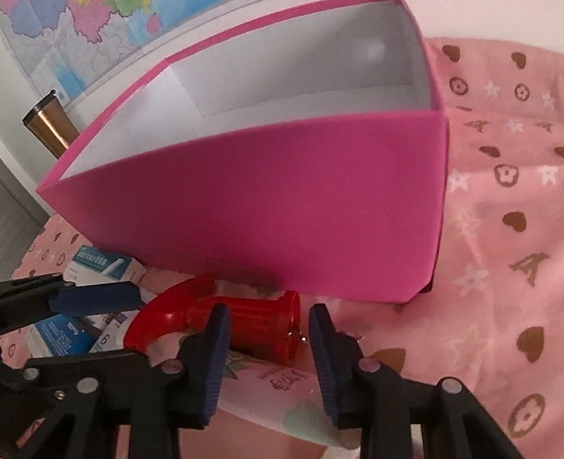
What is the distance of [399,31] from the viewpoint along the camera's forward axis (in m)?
0.204

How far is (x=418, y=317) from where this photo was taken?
12.1 centimetres

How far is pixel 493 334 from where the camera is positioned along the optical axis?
0.100 metres

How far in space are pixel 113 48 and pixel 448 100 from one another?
49.4 cm

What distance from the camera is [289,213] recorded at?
0.098 m

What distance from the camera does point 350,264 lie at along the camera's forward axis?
114 mm

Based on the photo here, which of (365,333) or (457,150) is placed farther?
(457,150)

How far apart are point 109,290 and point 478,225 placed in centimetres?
22.0

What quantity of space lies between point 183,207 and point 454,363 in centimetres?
14.0

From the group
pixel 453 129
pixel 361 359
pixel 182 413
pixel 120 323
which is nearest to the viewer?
pixel 182 413

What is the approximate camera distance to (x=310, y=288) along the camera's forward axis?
5.76 inches

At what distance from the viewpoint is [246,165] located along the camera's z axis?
3.31 inches

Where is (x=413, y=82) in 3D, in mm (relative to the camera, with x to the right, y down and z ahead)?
(135, -150, 242)

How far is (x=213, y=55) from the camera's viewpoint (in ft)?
0.937

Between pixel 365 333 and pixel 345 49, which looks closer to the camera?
pixel 365 333

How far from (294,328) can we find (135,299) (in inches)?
3.87

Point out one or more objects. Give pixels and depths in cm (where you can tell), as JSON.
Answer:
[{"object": "pink box", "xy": [278, 208], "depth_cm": 9.7}, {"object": "red corkscrew", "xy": [251, 321], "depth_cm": 12.2}, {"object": "pink printed cloth", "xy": [557, 246]}, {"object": "copper tumbler", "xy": [47, 128], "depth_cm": 35.9}]

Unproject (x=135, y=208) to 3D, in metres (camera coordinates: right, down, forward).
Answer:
(-0.075, -0.011, 0.134)
